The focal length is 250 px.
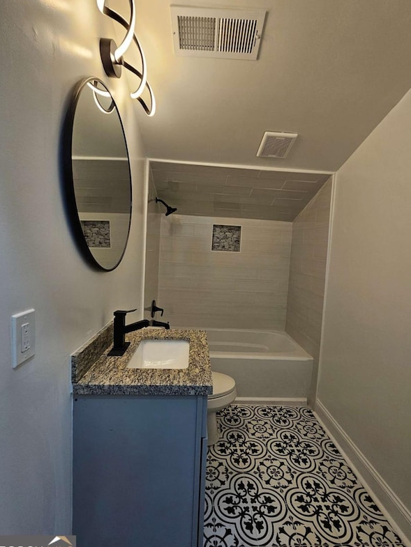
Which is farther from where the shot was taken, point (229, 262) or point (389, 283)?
point (229, 262)

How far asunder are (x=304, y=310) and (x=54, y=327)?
2374mm

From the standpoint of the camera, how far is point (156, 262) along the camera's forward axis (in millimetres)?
2833

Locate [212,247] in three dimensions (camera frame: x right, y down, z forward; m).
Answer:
(0.09, -0.33, 3.11)

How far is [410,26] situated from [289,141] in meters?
0.79

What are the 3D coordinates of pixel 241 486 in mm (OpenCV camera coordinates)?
(210, 1246, 1487)

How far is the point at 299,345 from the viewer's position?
2.63 m

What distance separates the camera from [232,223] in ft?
10.1

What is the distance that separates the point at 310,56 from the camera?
1.22 m

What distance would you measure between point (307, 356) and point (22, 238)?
7.83ft

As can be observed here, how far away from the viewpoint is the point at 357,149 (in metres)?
1.79

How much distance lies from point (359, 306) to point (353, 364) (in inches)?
16.2

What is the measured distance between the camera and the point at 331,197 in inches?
83.9

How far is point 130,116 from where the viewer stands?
1.48 metres

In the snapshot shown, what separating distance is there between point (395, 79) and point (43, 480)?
2272mm

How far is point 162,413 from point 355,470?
1.53 metres

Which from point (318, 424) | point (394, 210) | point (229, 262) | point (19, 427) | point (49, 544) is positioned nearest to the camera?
point (19, 427)

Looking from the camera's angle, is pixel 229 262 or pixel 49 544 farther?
pixel 229 262

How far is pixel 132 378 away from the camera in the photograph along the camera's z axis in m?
0.93

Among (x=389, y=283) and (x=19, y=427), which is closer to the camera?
(x=19, y=427)

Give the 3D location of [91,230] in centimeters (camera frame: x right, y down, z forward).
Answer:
(-43, -17, 96)

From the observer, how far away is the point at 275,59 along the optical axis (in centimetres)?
124

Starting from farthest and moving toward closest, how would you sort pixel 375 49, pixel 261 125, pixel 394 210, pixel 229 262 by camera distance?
pixel 229 262, pixel 261 125, pixel 394 210, pixel 375 49
